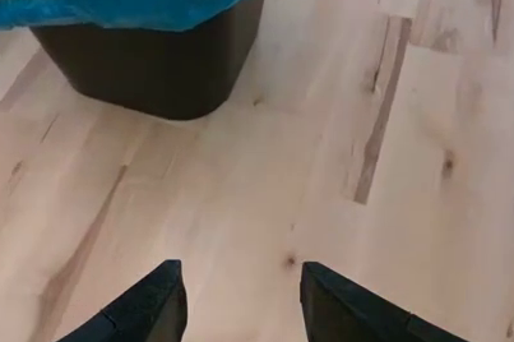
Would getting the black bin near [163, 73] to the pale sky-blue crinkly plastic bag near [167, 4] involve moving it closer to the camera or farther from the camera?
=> Closer.
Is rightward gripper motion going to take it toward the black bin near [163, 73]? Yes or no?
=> No.
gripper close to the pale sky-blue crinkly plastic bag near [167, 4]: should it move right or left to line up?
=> Left.
